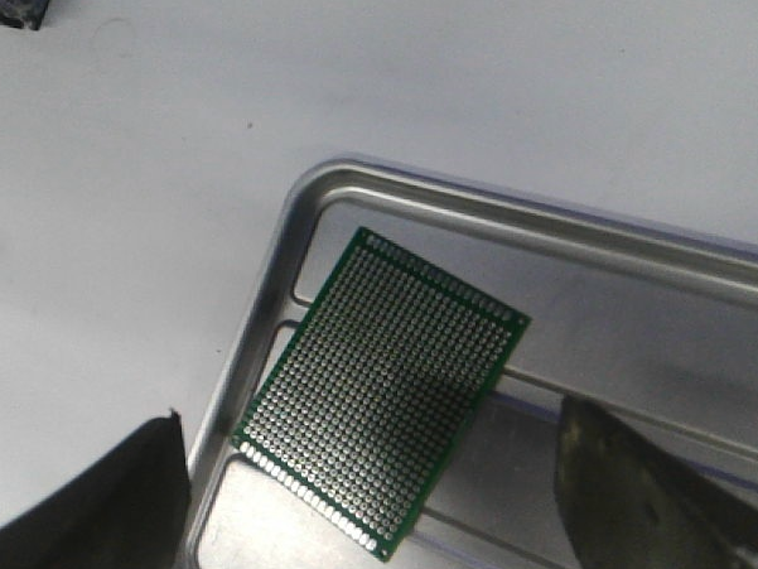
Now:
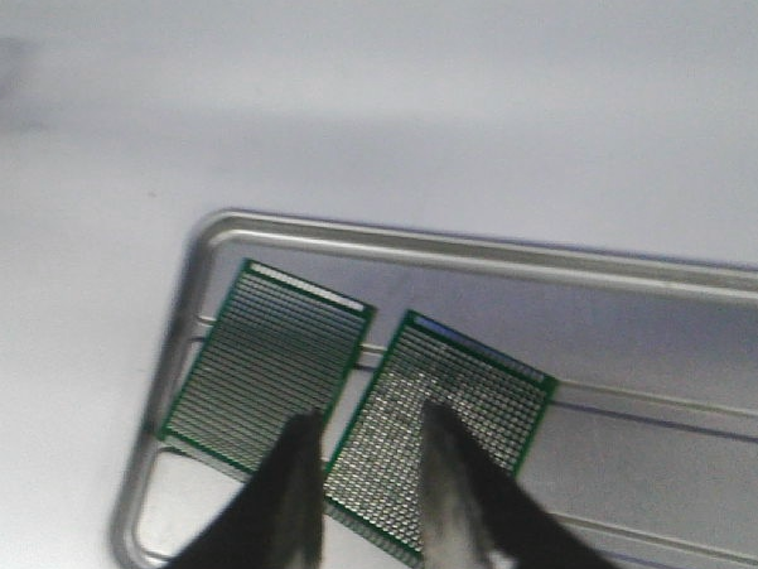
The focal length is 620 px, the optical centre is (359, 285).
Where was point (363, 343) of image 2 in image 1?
[506, 364]
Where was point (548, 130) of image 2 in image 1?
out of view
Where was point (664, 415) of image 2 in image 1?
out of view
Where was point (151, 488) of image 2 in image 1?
[219, 503]
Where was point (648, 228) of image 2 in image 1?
out of view
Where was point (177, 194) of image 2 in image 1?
[279, 129]
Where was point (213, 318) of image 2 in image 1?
[310, 300]
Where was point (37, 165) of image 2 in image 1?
[116, 73]
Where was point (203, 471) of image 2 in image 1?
[281, 494]
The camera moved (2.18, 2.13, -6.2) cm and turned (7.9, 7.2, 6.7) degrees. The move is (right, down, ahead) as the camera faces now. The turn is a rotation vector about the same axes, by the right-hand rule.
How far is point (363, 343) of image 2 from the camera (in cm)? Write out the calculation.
In image 1: (506, 364)
Lens distortion: small
Corrected for the turn = (506, 364) rotated by (-7.9, -7.2, -6.7) degrees = (442, 437)
Disparity in y = 437 − 343 = 94 px
Pixels from centre = 437 − 285 = 152 px
Depth = (focal length × move down − pixels from centre × move ahead) ÷ disparity = (620 × 2.13 − 152 × (-6.2)) ÷ 94 = (1320.6 − (-942.4)) ÷ 94 = 2263 ÷ 94 = 24.1 cm
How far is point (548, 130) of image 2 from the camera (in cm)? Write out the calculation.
In image 1: out of view, so can't triangulate
Depth by eye ≈ 25.9 cm
